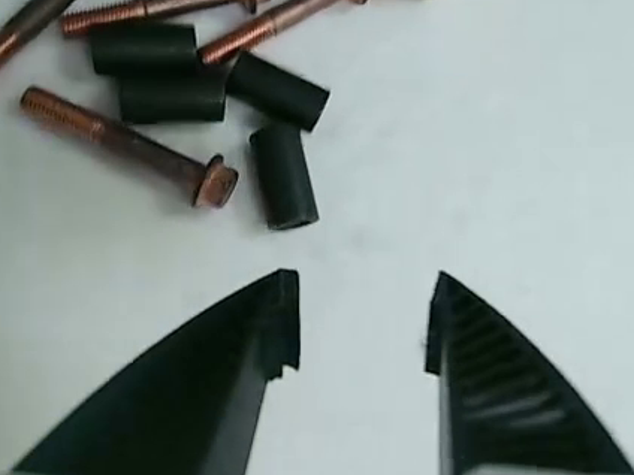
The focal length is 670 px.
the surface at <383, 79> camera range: 25.7 cm
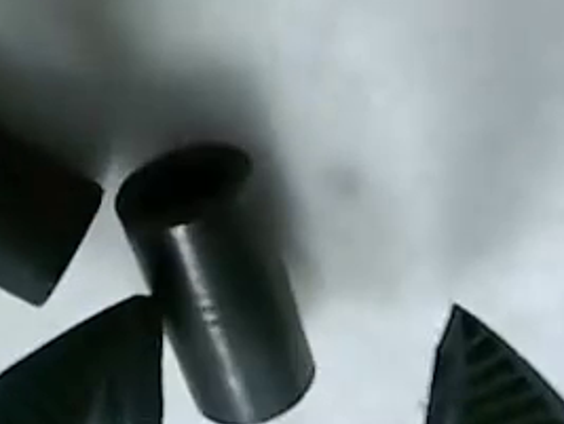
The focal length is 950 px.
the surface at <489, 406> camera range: 11.0 cm
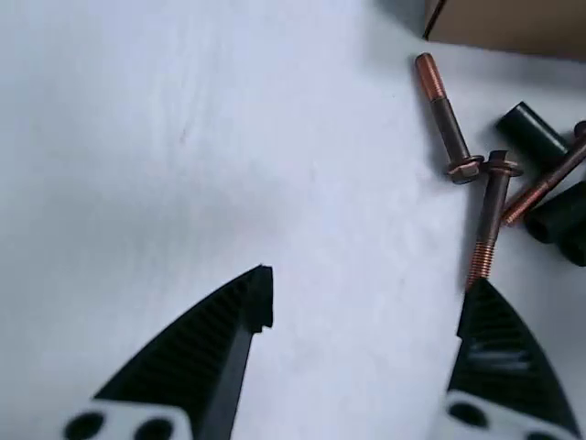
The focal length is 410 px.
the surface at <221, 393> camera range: 8.7 cm
